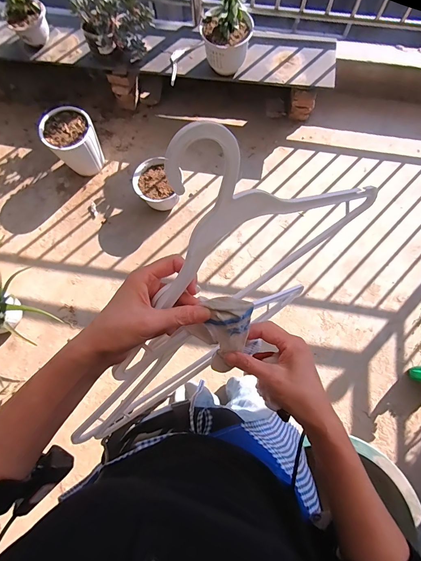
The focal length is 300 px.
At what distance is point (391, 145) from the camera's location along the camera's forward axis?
164.2 centimetres

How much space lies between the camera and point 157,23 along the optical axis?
149.2cm

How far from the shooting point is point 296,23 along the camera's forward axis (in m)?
1.470

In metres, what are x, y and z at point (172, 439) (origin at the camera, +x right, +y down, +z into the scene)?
(-0.047, 0.195, 0.371)

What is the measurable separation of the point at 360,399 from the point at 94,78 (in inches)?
87.06

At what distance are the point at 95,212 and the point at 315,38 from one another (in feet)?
4.728

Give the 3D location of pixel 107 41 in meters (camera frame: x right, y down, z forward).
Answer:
(-0.464, -1.079, 1.373)

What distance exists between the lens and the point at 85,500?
0.730ft

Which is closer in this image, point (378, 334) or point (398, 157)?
point (378, 334)

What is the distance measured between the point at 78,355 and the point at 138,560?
172mm

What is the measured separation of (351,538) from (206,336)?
24.7cm

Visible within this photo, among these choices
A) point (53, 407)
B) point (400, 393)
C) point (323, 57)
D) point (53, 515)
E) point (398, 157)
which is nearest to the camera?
point (53, 515)

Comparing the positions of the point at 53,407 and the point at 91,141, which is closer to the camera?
the point at 53,407

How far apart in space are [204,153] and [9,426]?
154.8 cm

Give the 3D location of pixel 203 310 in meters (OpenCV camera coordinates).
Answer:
(-0.007, 0.031, 0.308)

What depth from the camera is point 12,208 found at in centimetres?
167.4

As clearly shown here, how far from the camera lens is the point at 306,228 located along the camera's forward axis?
1.536 m

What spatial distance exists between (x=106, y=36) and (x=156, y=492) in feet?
5.658

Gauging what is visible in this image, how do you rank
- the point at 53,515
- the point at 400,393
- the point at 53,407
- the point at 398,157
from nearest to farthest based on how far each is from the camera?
the point at 53,515 → the point at 53,407 → the point at 400,393 → the point at 398,157

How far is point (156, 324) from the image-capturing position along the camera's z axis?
296 mm

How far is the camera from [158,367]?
1.309 feet

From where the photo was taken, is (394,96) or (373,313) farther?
(394,96)

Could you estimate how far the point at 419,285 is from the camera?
1443 millimetres
